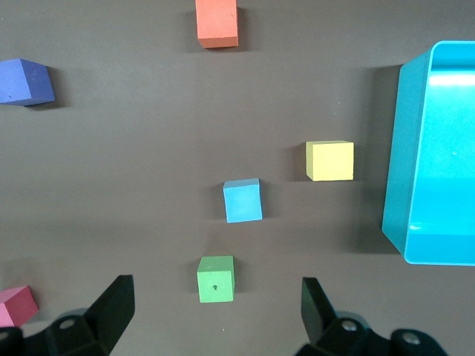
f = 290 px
<question>teleop check: sideways distance from claw to the orange cube at (x=217, y=15), in cm? Format: JSON Positive means right.</question>
<answer>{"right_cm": -1.9}</answer>
<question>What's the fingertip-to-target distance if the target is the blue block at (x=241, y=193), in cm? Format: JSON</question>
<answer>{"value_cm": 31.2}</answer>
<question>how far ahead along the gripper direction is the orange cube at (x=217, y=15)
Measure in cm. Format: JSON</question>
<answer>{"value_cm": 28.6}</answer>
